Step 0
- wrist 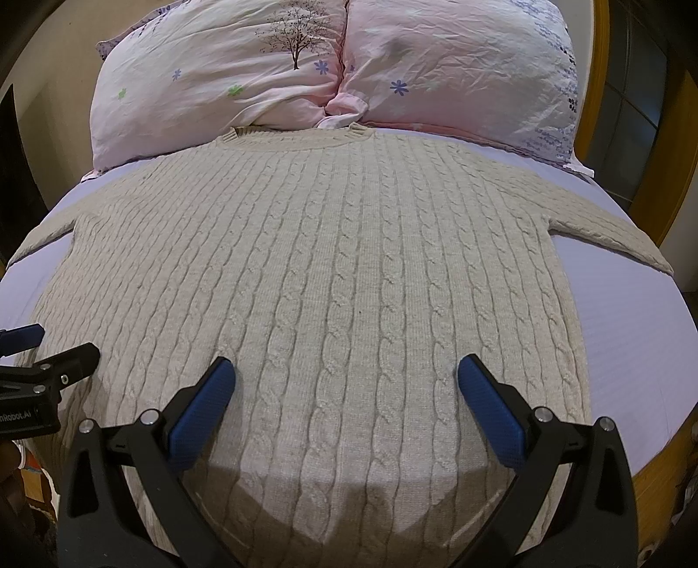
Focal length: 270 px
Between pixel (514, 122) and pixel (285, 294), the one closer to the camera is pixel (285, 294).
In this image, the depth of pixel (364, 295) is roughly six inches.
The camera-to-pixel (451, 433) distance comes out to four inches.
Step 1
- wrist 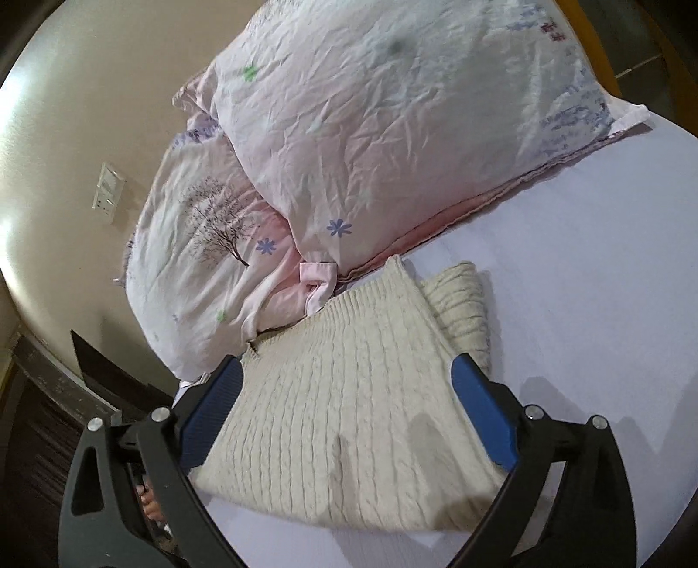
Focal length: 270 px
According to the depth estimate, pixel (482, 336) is six inches from the camera.
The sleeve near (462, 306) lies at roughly seven inches from the camera.
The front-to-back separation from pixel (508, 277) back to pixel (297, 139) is two inches.
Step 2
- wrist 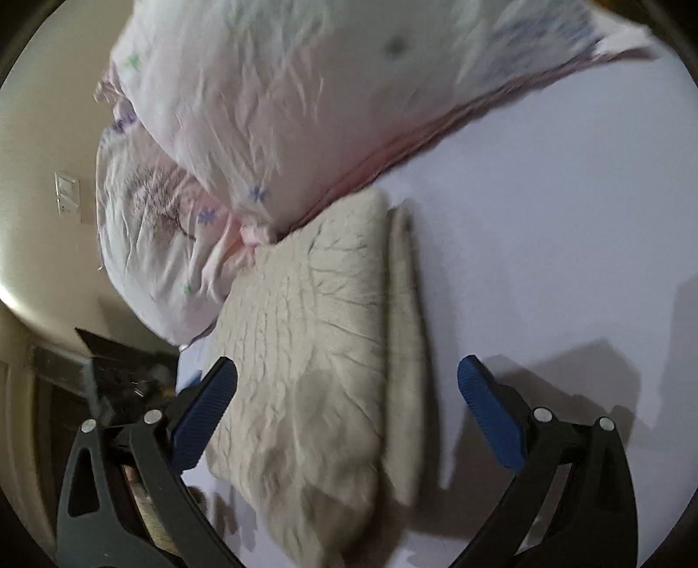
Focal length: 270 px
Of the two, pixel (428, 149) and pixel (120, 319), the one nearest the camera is pixel (428, 149).
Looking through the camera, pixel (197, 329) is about nineteen inches away.
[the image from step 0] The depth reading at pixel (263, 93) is eleven inches.
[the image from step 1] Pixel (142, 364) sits thirty-seven inches from the camera.
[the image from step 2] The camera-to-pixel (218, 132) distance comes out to seven inches.
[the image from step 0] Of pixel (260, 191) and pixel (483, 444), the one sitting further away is pixel (260, 191).
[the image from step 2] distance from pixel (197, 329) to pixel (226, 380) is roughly eighteen inches
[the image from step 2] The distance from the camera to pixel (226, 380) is four inches.
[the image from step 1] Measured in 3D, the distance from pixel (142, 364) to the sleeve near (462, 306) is fifty-one inches.
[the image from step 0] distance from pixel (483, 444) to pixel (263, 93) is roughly seventeen inches
